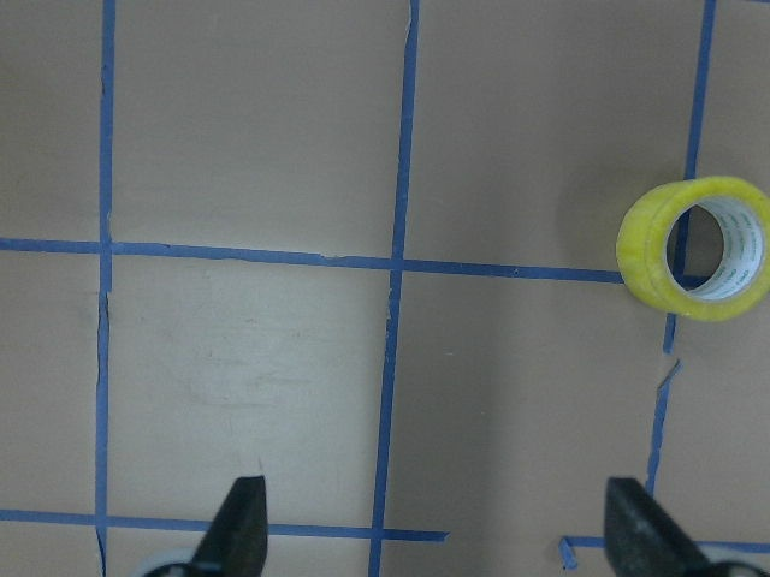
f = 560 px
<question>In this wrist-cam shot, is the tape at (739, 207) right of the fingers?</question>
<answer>yes</answer>
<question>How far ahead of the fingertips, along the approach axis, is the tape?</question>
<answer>around 28.6 cm</answer>
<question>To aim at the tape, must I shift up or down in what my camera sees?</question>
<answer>up</answer>
